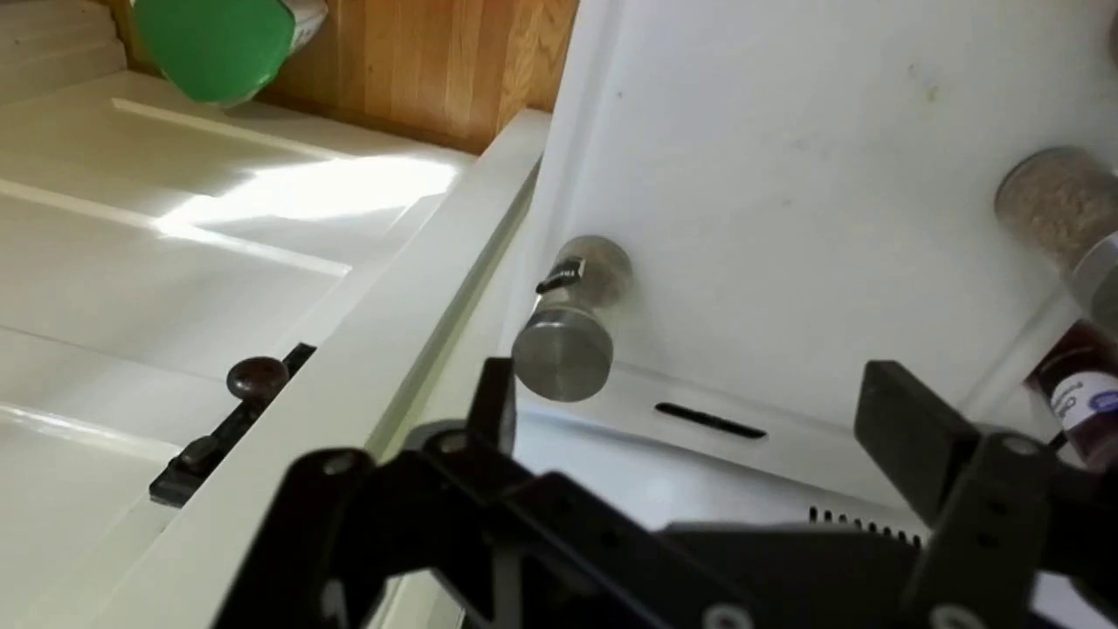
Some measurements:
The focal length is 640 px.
Prompt: With columns numbered from the left edge, is the column shift that would bring the dark knob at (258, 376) to the centre positive or negative?
Response: positive

Prompt: If the wrist rolled 180 degrees so the camera is upside down, would the jar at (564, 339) show up to the right or left of the dark knob?
Response: left

Prompt: Moving at the same steady speed straight from the camera, which could the gripper reach last, the dark knob or the jar?
Response: the dark knob

Prompt: Rebuilding this photo as paper cutout layers, should the jar be placed behind the dark knob?
Response: no

